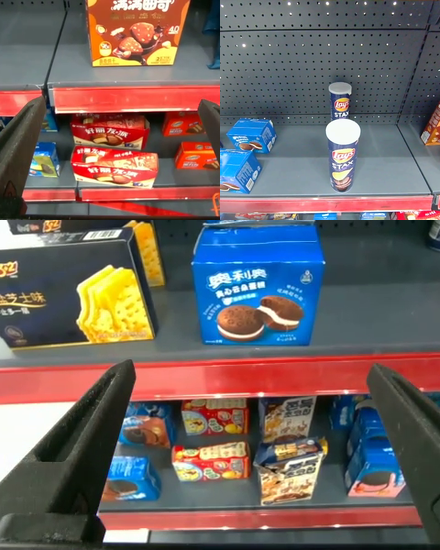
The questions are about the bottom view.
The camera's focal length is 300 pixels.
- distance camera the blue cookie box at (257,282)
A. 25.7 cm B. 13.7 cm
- A
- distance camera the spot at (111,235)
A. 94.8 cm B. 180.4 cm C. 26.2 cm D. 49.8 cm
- C
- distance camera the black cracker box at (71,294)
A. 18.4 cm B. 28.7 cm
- B
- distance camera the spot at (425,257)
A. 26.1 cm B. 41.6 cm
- B
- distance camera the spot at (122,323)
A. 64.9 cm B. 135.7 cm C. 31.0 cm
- C
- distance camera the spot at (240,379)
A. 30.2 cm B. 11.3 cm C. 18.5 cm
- A
